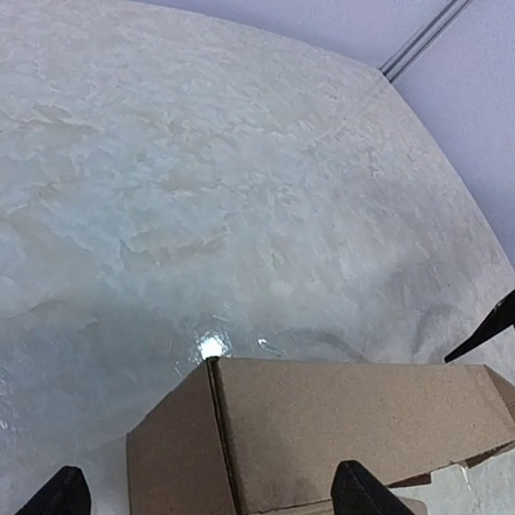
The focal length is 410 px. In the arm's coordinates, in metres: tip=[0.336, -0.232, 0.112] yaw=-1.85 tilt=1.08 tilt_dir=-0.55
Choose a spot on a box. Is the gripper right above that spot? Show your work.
Box: pixel (245, 444)
Where the gripper would land: (112, 496)
Error right in the image ≈ 0.012 m
Error up in the image ≈ 0.011 m
Image right, in the arm's axes = (cos(yaw), sin(yaw)) = (cos(-1.85), sin(-1.85)) = (-0.276, -0.961)
Image up, in the arm's axes = (-sin(yaw), cos(yaw)) = (0.961, -0.276)
Move = error right × image right + error up × image up = 0.012 × (-0.276, -0.961) + 0.011 × (0.961, -0.276) = (0.007, -0.015) m
New position = tip + move = (0.336, -0.232) + (0.007, -0.015) = (0.343, -0.247) m
Length of the move = √(0.007² + (-0.015)²) = 0.017 m
Lined up (within 0.02 m)? 0.017 < 0.02, so yes
